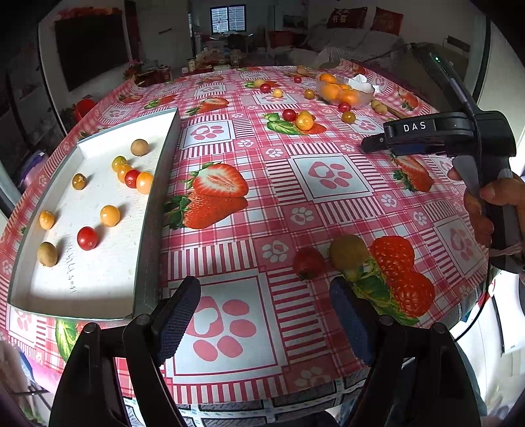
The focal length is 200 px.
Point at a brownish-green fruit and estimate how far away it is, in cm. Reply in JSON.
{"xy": [348, 251], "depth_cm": 13.0}
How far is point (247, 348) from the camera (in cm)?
10.6
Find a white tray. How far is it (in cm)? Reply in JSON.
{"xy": [98, 273], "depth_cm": 12.6}
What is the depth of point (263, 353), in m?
0.10
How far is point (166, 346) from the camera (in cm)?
6.4
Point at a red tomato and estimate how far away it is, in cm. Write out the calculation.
Location: (308, 263)
Endpoints: (299, 248), (316, 277)
Size in pixels = √((316 - 299)² + (277 - 248)²) = 34 px
Real size ≈ 2.2 cm
Distance = focal length × real size / size in pixels = 200 × 2.2 / 34 = 12.9 cm
